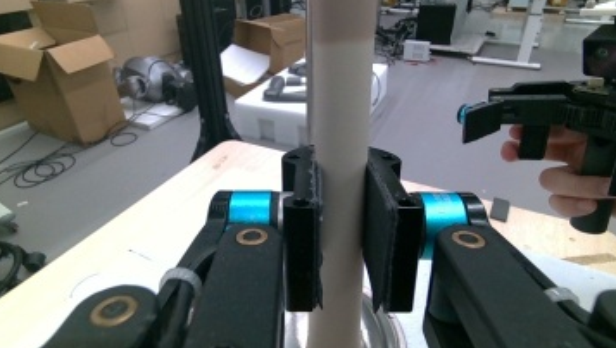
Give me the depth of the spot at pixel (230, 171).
roughly 576 mm

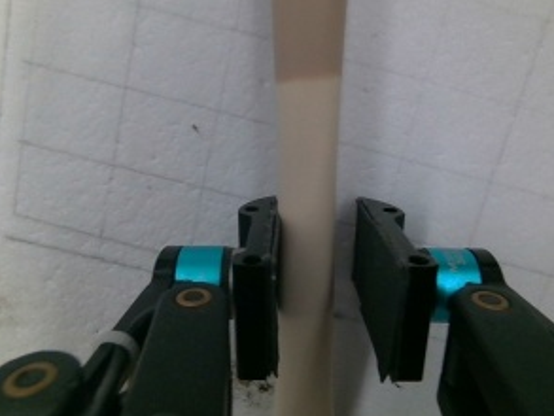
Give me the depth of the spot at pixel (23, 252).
roughly 113 mm

